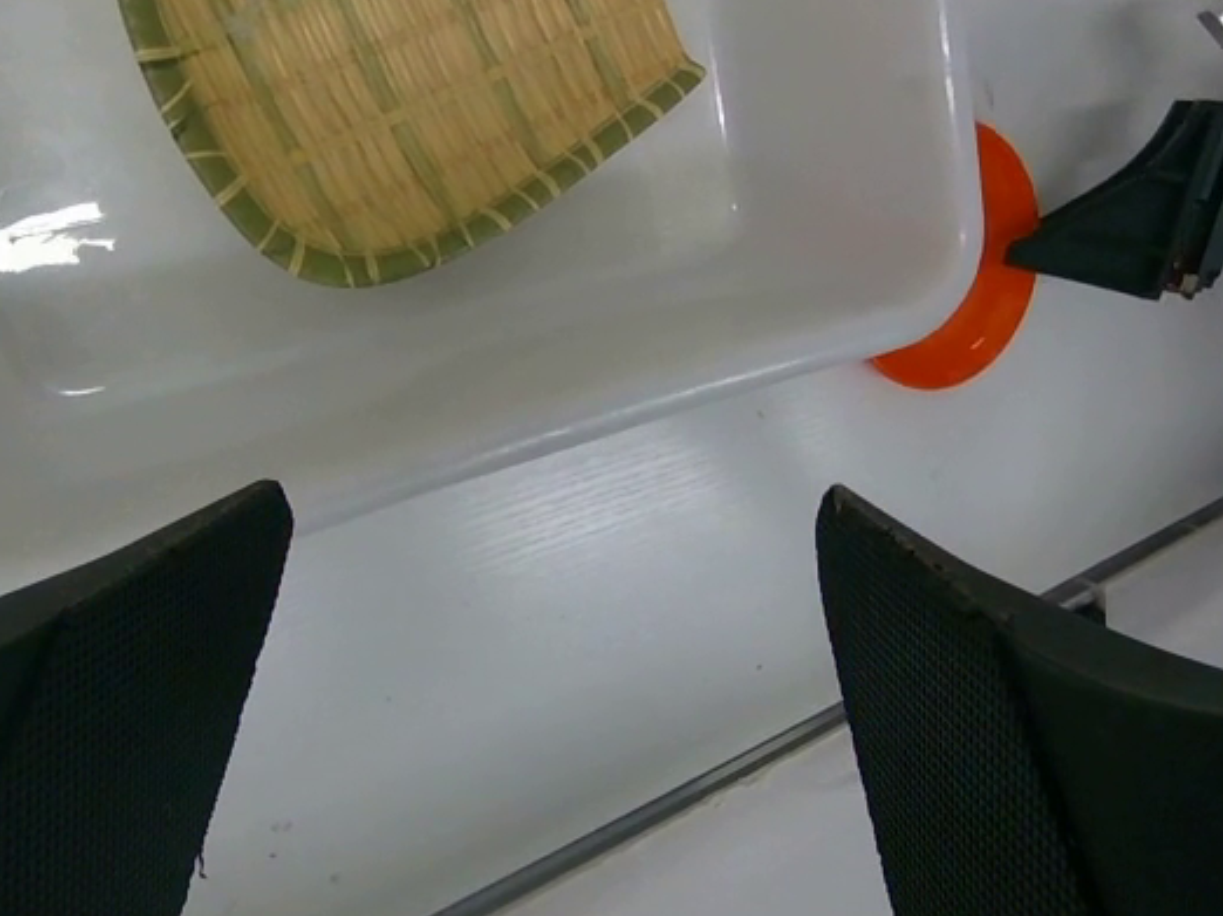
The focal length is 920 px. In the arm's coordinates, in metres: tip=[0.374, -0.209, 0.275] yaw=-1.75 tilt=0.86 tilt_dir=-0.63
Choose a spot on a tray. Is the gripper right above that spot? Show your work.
Tray: pixel (397, 36)
Spot straight below the gripper: (287, 359)
Gap right in the picture: about 0.044 m
Gap up in the picture: about 0.128 m
Picture right, in the arm's axes = (cos(yaw), sin(yaw)) = (cos(-1.75), sin(-1.75)) = (-0.178, -0.984)
Picture up, in the arm's axes = (-sin(yaw), cos(yaw)) = (0.984, -0.178)
Move = gap right * picture right + gap up * picture up = 0.044 * (-0.178, -0.984) + 0.128 * (0.984, -0.178) = (0.118, -0.066) m
New position = tip + move = (0.374, -0.209) + (0.118, -0.066) = (0.492, -0.275) m
Length of the move = sqrt(0.118^2 + (-0.066)^2) = 0.135 m
Lined up (within 0.02 m)? 0.135 >= 0.02, so no
